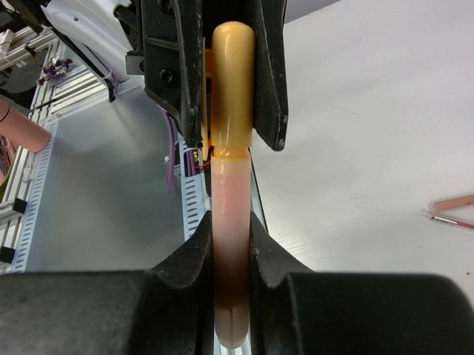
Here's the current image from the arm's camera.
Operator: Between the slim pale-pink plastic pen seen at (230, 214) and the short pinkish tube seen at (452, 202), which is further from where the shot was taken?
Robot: The farther one is the short pinkish tube.
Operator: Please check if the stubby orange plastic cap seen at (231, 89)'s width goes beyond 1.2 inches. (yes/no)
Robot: no
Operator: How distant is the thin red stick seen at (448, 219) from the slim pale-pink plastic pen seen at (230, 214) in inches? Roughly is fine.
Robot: Roughly 14 inches in a straight line.
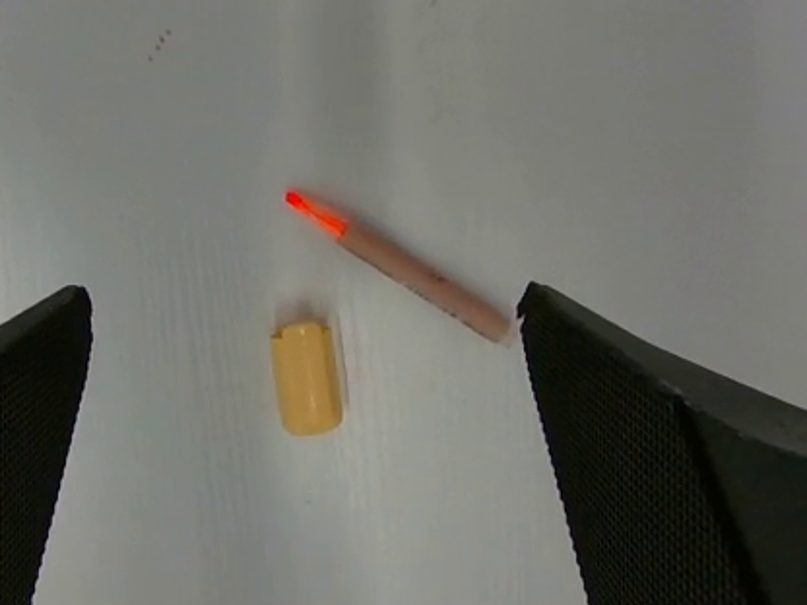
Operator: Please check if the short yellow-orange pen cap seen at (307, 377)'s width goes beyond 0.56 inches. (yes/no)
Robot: yes
